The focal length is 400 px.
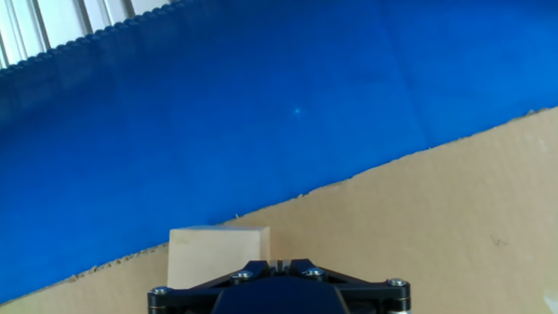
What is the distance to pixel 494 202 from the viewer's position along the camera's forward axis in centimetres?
30.8

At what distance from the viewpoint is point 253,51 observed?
1.103 ft

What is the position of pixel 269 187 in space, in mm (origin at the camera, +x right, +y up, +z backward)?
(-8, -24, -326)

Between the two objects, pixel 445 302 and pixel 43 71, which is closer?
pixel 445 302

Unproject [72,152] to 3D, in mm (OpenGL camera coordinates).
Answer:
(-173, 4, -341)

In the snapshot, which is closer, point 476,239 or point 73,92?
point 476,239

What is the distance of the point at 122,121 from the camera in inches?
13.38

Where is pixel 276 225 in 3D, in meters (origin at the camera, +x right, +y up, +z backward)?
(-0.002, -0.054, -0.320)

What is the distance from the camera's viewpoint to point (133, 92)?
341 millimetres

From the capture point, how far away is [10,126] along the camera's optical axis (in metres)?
0.346

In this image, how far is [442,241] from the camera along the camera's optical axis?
12.14 inches

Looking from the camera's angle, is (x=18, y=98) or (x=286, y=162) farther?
(x=18, y=98)

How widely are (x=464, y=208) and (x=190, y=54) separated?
0.823 ft

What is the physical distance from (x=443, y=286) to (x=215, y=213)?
18.5 centimetres

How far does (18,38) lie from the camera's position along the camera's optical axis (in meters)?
0.351

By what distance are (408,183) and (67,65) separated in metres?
0.298

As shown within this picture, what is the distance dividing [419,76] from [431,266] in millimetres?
148

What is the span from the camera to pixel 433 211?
0.311 metres

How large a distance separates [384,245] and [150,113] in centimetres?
21.7

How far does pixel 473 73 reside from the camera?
1.051ft

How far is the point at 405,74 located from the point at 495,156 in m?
0.093
